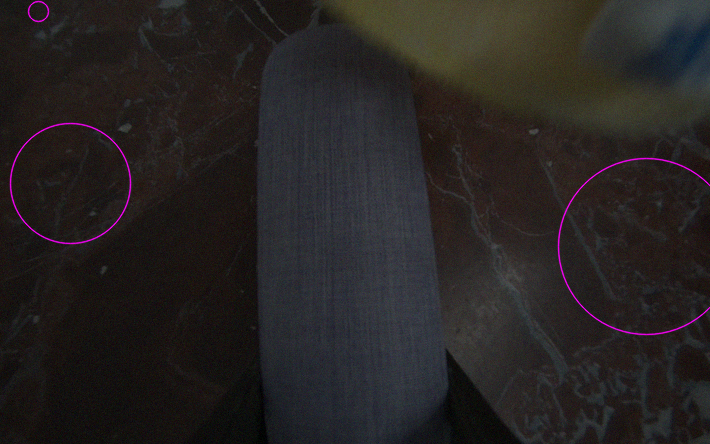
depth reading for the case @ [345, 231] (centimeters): 7.1
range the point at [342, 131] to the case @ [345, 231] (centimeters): 3.0
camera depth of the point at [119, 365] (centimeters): 10.3
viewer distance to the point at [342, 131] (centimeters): 7.7
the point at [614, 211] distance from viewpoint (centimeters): 12.0
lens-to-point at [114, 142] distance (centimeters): 12.2
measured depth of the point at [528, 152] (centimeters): 12.5
